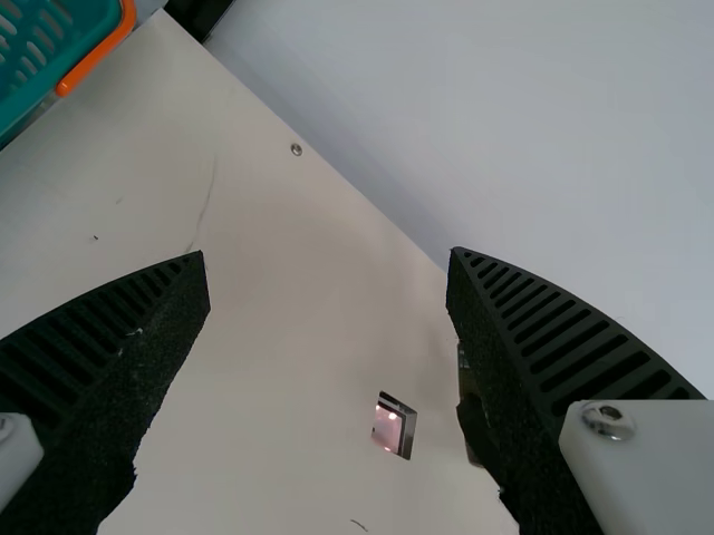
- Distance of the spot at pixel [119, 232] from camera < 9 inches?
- Nope.
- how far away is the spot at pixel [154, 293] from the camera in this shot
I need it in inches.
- ~4.2 inches.
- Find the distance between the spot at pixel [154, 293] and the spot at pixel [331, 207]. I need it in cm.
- ~36.4 centimetres.
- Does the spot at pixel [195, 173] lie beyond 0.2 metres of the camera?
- Yep.
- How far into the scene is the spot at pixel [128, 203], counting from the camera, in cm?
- ~31.4 centimetres.
